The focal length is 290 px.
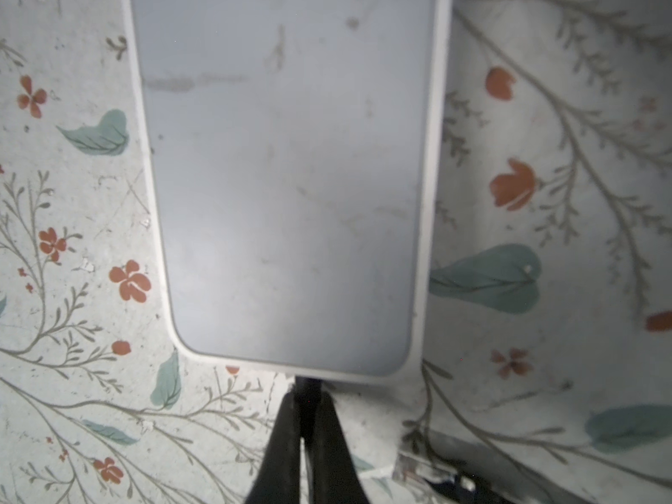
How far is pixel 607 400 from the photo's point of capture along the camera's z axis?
0.093 metres

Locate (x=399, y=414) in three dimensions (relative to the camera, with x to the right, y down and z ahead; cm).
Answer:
(2.1, 5.2, 10.3)

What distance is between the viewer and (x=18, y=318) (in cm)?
11.3

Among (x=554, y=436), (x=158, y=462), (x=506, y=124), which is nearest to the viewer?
(x=506, y=124)

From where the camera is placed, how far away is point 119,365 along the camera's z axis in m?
0.112

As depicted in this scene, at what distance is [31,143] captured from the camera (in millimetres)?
92

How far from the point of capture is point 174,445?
11.9 centimetres

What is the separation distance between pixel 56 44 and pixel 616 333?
0.615 feet

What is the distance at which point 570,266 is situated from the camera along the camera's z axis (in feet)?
0.277

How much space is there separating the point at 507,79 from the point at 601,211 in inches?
1.57

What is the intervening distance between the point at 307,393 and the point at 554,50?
10.4cm

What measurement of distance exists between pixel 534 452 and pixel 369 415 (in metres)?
0.052

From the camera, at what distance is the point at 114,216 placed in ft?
0.314

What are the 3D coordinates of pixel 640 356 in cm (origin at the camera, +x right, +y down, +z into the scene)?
(8.3, 2.7, 8.9)

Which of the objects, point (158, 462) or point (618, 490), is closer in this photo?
point (618, 490)

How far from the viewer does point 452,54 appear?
7.4cm

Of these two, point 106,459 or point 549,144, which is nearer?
point 549,144

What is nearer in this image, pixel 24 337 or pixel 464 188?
pixel 464 188

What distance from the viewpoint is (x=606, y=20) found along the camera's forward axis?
70 mm

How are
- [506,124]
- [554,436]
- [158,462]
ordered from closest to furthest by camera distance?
[506,124], [554,436], [158,462]

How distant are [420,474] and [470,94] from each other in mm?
108

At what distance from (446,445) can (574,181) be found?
8.5 centimetres

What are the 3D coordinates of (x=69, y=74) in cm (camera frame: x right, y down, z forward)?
(-8.8, -5.5, 8.5)
